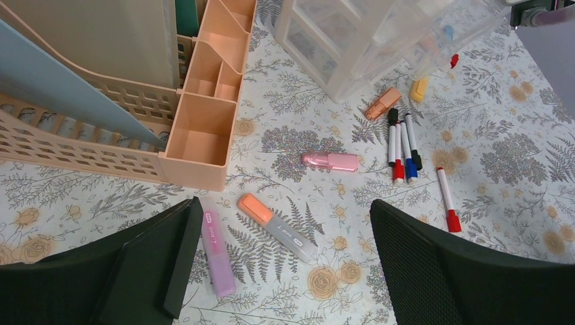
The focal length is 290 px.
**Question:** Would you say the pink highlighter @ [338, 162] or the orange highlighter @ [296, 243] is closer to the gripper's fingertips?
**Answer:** orange highlighter

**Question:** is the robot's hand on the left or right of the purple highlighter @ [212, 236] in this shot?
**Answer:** right

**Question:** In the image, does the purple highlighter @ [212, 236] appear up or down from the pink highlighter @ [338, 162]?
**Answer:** down

